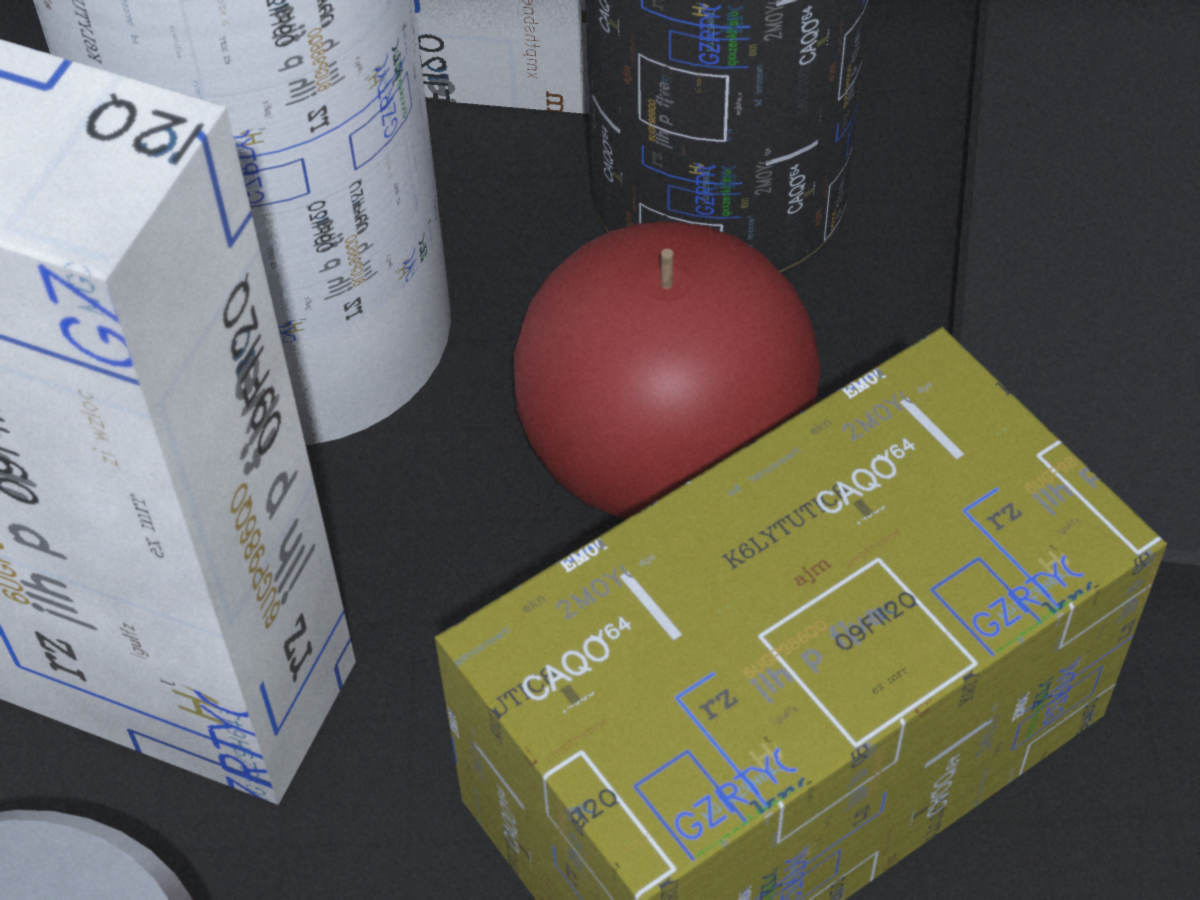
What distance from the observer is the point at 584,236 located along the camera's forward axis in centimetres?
54.7

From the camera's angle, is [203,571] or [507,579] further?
[507,579]

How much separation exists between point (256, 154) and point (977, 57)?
223 millimetres

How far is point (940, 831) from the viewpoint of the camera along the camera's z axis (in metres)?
0.45

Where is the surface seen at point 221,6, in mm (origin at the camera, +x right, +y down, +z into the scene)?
(-70, -82, 396)

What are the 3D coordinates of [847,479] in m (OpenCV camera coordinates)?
(0.048, 0.006, 0.416)

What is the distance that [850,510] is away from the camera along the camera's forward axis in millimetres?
412

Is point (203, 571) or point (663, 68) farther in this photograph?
point (663, 68)

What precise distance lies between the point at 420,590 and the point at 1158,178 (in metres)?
0.21

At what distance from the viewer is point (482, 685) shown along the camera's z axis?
1.285 feet

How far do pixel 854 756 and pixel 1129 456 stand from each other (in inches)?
5.59

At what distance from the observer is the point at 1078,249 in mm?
525

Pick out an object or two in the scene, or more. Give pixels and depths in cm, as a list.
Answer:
- box (802, 650): 39.4 cm

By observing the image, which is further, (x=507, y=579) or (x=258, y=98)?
(x=507, y=579)

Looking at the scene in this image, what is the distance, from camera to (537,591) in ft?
1.32

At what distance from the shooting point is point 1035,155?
54.3 cm

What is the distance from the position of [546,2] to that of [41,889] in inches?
10.01

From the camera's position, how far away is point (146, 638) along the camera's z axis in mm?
412
